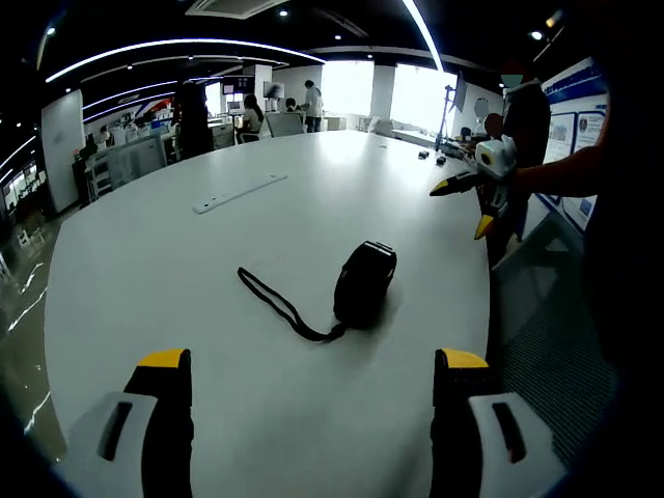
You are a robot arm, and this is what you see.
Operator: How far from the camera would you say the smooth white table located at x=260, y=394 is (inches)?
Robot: 6.7 inches.
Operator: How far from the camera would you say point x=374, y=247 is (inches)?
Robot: 8.9 inches.
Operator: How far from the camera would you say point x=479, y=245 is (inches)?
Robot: 16.3 inches.
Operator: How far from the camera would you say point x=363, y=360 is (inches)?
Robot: 8.3 inches.
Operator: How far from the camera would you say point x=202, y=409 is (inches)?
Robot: 5.7 inches.
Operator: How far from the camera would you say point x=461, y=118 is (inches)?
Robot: 150.1 inches.
